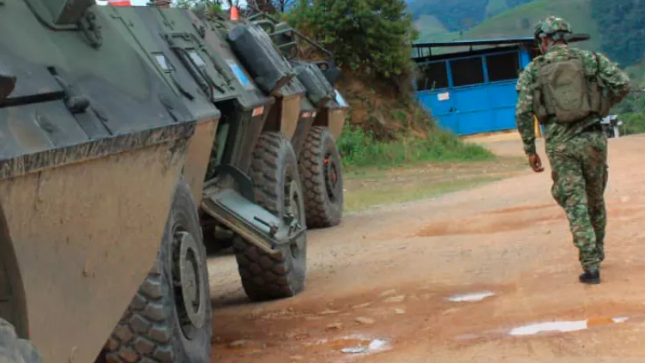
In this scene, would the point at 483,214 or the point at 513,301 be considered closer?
the point at 513,301

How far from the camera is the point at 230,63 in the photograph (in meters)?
8.62

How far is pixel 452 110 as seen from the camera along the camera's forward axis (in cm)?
3567

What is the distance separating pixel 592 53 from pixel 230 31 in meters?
3.05

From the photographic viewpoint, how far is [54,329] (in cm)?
361

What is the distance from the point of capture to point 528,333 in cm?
603

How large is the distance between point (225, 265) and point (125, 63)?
6.85 metres

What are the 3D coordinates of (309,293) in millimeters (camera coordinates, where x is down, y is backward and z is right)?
(771, -8444, -92)

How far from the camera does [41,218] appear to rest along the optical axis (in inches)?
135

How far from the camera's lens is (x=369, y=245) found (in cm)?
1114

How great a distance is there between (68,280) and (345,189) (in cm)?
1601

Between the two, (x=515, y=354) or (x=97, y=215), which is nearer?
(x=97, y=215)

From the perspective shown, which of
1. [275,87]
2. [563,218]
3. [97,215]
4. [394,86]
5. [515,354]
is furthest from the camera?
[394,86]

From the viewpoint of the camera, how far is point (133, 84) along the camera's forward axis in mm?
4638

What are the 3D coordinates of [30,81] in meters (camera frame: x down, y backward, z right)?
(-0.31, -3.68, -0.89)

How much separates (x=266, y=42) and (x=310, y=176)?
11.3 feet

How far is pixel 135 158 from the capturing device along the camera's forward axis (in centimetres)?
426

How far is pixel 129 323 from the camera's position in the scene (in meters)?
5.21

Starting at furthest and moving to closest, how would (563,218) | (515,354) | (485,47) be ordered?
(485,47)
(563,218)
(515,354)

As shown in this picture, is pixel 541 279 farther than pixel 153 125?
Yes

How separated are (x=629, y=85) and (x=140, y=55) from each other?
368 centimetres

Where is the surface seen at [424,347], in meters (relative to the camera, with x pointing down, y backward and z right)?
(0.82, -6.01, 0.50)

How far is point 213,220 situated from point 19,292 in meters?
5.50
